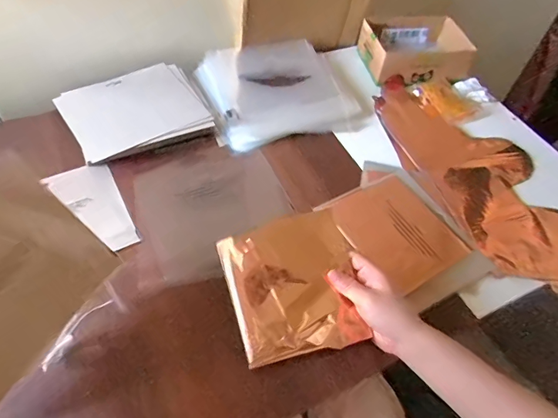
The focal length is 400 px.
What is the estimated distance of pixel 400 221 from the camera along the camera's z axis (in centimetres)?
57.0

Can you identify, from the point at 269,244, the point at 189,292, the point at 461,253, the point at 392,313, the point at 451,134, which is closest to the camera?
the point at 392,313

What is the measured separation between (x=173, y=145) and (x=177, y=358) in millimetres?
328

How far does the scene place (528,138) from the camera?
768mm

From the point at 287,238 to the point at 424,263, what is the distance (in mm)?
214

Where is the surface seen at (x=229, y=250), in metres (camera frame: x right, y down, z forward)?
(-0.057, 0.048, 0.463)

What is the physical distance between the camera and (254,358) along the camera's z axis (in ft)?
1.409

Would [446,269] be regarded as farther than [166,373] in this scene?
Yes

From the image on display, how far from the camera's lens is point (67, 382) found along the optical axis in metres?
0.425

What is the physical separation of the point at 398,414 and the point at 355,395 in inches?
2.56

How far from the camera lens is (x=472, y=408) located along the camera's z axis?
0.410 metres

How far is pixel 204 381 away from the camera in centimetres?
49.3

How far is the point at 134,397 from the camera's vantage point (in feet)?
1.500

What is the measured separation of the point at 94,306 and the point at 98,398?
99mm

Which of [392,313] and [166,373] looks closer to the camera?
[392,313]

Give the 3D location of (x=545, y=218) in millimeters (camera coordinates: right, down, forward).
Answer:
(402, 14, 606)

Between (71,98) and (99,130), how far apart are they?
80mm

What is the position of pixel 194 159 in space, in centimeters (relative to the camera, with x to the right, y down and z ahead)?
(-13.4, -7.7, 63.2)

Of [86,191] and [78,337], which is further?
[86,191]

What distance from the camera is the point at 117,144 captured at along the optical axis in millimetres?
614

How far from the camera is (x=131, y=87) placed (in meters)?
0.677

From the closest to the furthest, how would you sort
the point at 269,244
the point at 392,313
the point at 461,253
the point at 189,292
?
the point at 392,313 → the point at 269,244 → the point at 189,292 → the point at 461,253

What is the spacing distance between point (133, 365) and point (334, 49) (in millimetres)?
709
